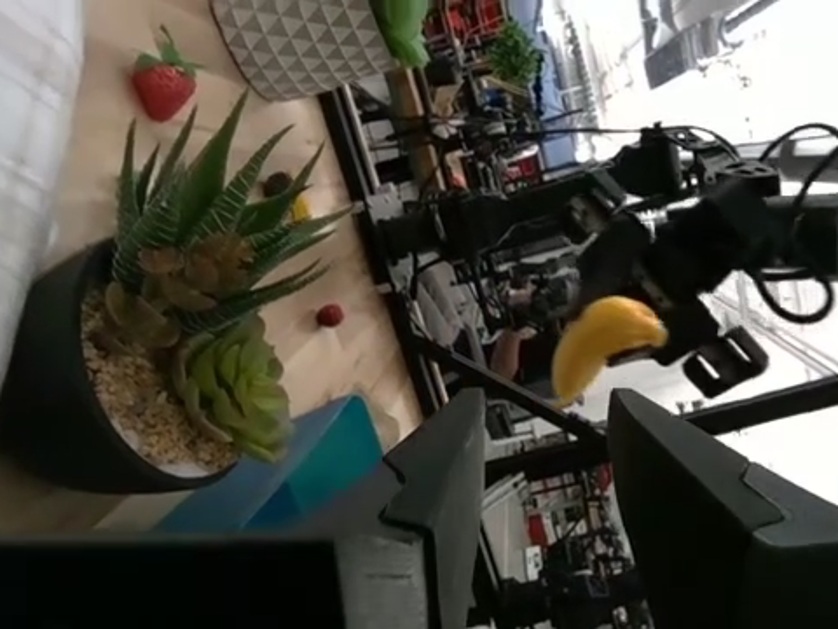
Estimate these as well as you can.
Which way should the wrist camera pan, right or left, to push the spiky potted plant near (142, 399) out of the image soonest? Return JSON.
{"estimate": "right"}
If they were matching objects, which would take up more pixels in this wrist-camera shot, the strawberry near (164, 86) or the spiky potted plant? Return JSON.
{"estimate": "the spiky potted plant"}
To tow the spiky potted plant toward the nearer side edge of the picture, do you pull it left? Return JSON.
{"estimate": "yes"}
